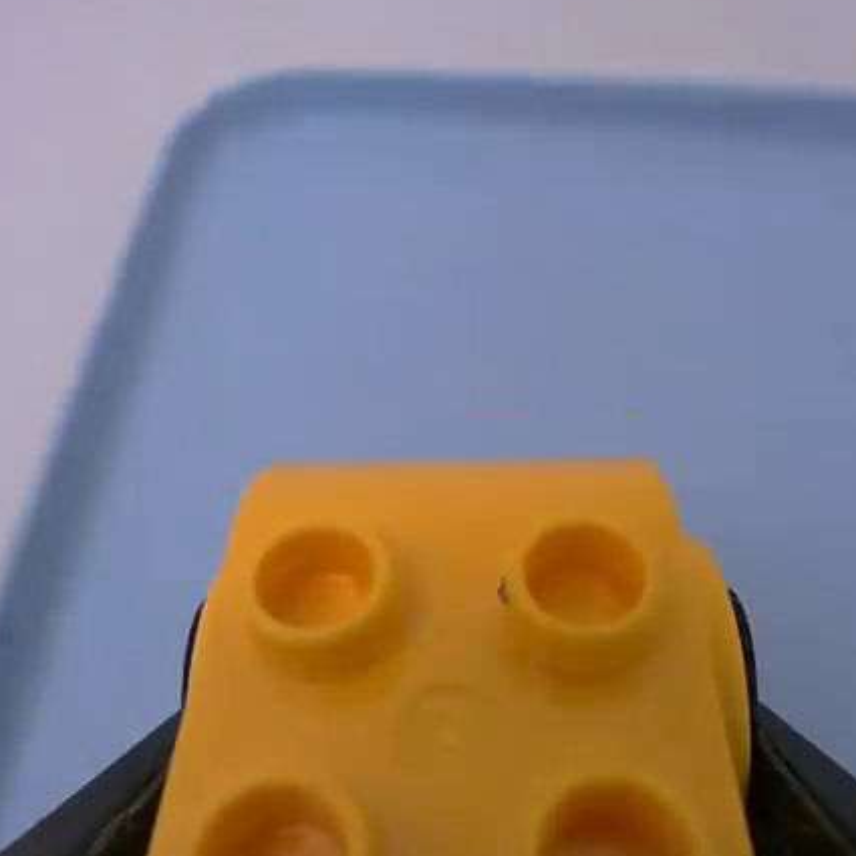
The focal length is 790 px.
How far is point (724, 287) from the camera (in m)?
0.179
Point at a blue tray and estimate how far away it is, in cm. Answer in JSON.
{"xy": [824, 305], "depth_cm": 17.6}
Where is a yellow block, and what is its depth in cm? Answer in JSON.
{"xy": [468, 711], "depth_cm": 6.6}
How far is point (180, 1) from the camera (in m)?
0.241
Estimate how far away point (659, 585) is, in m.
0.068
